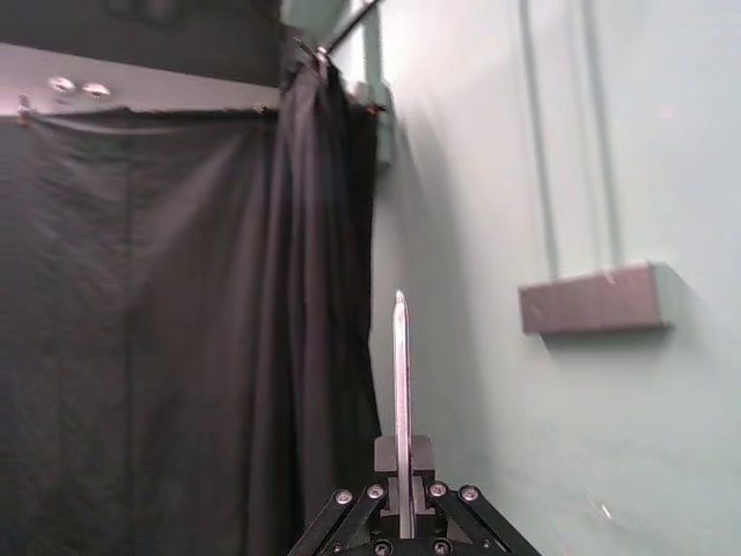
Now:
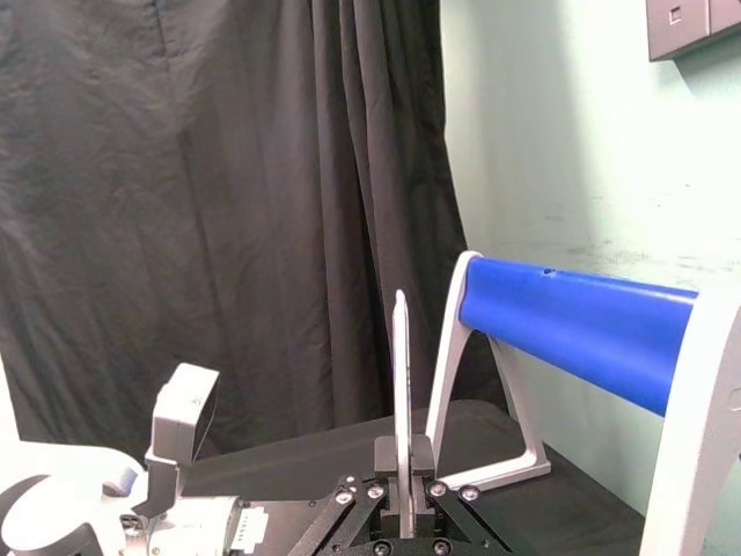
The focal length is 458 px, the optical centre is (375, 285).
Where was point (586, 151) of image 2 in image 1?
[483, 379]
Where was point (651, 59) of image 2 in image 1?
[524, 332]
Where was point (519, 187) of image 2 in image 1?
[430, 392]
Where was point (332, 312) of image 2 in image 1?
[251, 503]
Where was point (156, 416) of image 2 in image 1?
out of view
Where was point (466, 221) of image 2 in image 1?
[384, 409]
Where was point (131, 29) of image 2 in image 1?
[102, 218]
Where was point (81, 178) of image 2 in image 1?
[12, 343]
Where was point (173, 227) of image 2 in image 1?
[99, 400]
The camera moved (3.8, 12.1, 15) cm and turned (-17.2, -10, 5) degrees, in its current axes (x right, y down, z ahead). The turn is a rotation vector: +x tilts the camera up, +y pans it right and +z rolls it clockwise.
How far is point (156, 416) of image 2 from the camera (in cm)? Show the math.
In image 1: out of view, so can't triangulate
Estimated depth ≈ 23.5 cm
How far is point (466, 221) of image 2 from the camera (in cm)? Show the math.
In image 1: (384, 409)
Lens distortion: small
Without the rotation = (384, 409) rotated by (17.2, 10, -5) degrees = (469, 265)
Parallax in y = 265 − 221 = 44 px
Pixels from centre = 265 − 285 = -20 px
Depth = (focal length × move down − pixels from centre × move ahead) ÷ parallax = (458 × 12.1 − (-20) × 15) ÷ 44 = (5541.8 − (-300)) ÷ 44 = 5841.8 ÷ 44 = 132.8 cm
